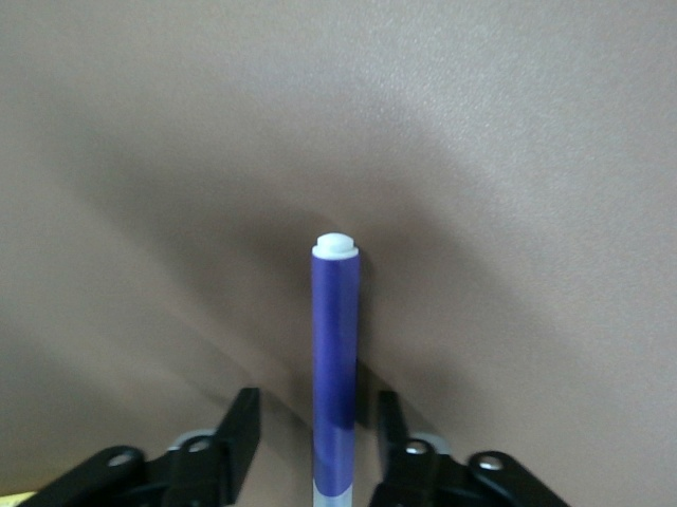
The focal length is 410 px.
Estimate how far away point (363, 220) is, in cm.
13.5
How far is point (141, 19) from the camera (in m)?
0.125
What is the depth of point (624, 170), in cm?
12.3
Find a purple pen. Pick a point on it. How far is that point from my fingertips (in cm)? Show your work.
Where the fingertips would meet: pixel (316, 412), depth ≈ 16.4 cm
Purple pen: pixel (335, 360), depth ≈ 13.7 cm
Ahead = object depth - fingertip depth = 13.7 - 16.4 = -2.7 cm
Right of the fingertips ≈ 0.8 cm
Down from the fingertips ≈ -2.8 cm
Distance = √(ahead² + right² + down²) = √((-2.7)² + 0.8² + (-2.8)²) = 4.0 cm
